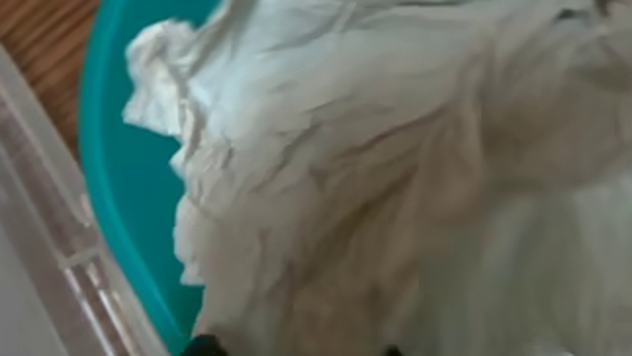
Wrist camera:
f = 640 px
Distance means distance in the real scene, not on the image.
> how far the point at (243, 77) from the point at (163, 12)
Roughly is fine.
around 1 inch
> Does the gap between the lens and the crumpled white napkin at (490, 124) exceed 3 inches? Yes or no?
yes
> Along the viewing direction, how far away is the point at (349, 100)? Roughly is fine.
around 4 inches
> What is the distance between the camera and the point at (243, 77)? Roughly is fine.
around 5 inches
